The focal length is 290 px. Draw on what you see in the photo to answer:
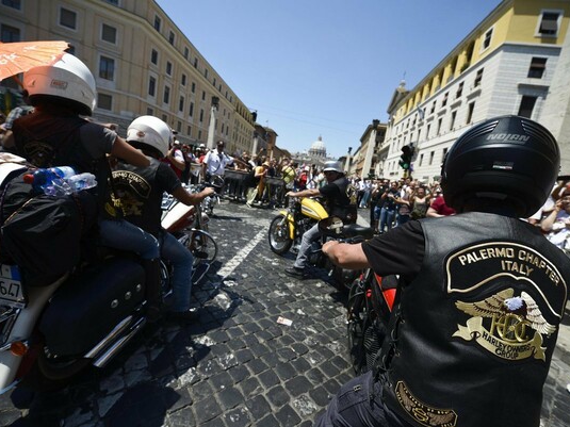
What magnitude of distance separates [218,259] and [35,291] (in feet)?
10.9

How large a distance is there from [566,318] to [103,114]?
38404 mm

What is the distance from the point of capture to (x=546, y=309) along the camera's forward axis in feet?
3.29

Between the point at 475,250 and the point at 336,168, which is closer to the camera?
the point at 475,250

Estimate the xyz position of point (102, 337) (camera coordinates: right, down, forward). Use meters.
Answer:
(-1.21, 0.82, 1.95)

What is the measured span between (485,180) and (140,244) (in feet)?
7.74

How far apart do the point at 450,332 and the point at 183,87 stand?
49.8 meters

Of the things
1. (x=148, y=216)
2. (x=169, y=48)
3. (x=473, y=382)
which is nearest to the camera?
(x=473, y=382)

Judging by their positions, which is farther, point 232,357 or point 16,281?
point 232,357

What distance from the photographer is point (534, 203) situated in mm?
1210

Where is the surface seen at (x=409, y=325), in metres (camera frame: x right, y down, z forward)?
(0.49, 0.44, 1.13)

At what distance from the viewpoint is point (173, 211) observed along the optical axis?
356 cm

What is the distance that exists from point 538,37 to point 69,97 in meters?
29.8

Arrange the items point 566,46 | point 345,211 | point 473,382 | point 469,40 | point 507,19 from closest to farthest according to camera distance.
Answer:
point 473,382 < point 345,211 < point 566,46 < point 507,19 < point 469,40

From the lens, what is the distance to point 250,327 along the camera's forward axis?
3.16m

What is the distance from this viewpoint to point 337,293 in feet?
14.5

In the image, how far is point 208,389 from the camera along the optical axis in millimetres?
2260

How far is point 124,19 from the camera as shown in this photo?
32.0 meters

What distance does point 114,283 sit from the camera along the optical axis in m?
1.98

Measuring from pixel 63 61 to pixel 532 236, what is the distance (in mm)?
2684

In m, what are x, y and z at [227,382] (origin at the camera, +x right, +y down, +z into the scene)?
(-0.46, 1.37, 2.35)

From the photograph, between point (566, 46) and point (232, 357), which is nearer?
point (232, 357)

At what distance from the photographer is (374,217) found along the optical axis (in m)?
11.9
